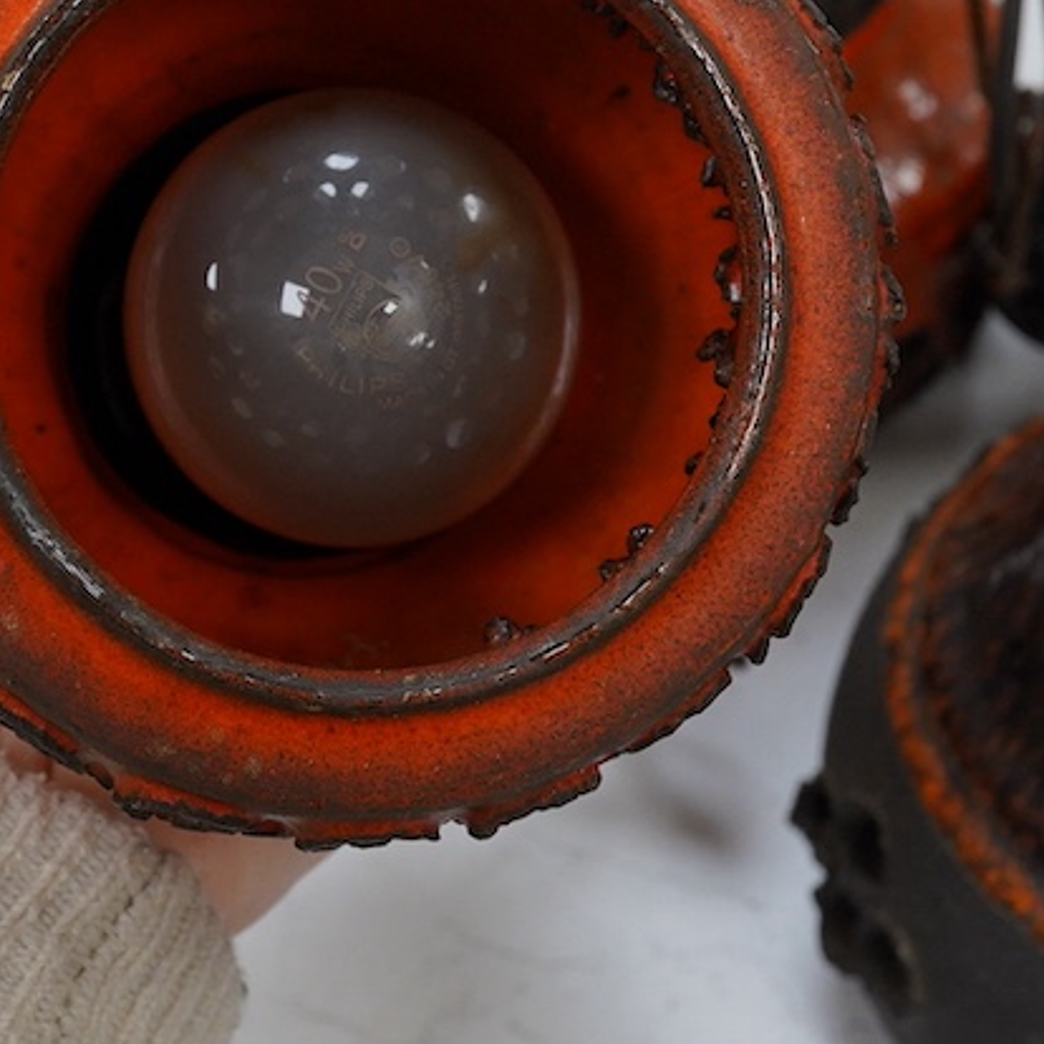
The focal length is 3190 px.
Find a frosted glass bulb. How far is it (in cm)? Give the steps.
Pixel: (351, 316)
Edges: (331, 543), (366, 89)
Size in the image = √((366 - 331)² + (543 - 89)²) = 455 px
Real size ≈ 6.2 cm
Distance = focal length × real size / size in the image = 3190 × 6.2 / 455 = 43.5 cm
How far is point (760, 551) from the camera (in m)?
0.399
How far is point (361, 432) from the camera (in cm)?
42.7
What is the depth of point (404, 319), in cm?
42.5
